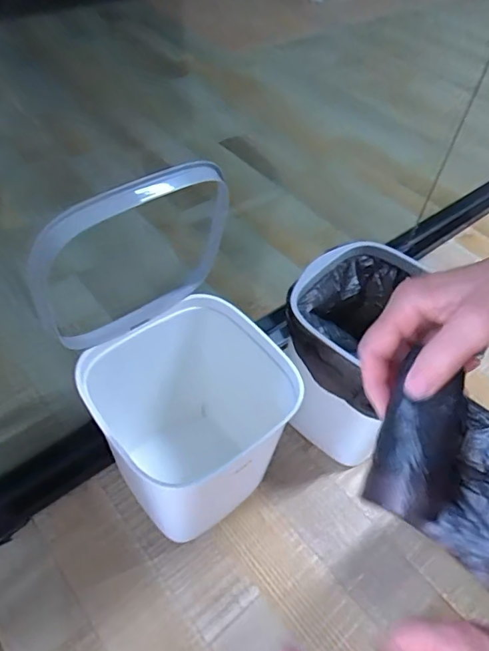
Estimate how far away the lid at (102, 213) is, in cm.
52.8
